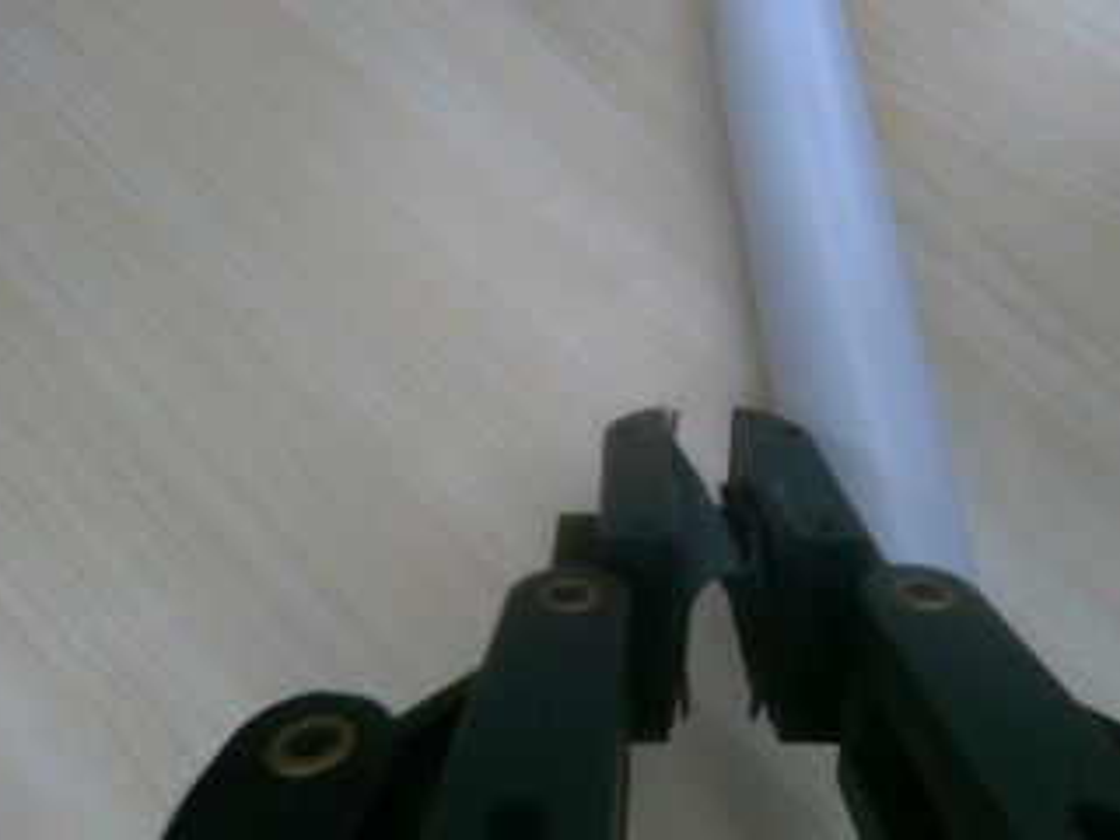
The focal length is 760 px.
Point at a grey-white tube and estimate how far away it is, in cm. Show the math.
Location: (834, 295)
Edge pixels: (762, 310), (905, 276)
Size in pixels = sqrt((905 - 762)^2 + (310 - 276)^2) = 147 px
True size: about 2.4 cm
Depth = focal length * true size / size in pixels = 760 * 2.4 / 147 = 12.4 cm
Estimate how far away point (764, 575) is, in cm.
7.8
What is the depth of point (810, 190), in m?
0.128
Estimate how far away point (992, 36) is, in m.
0.155
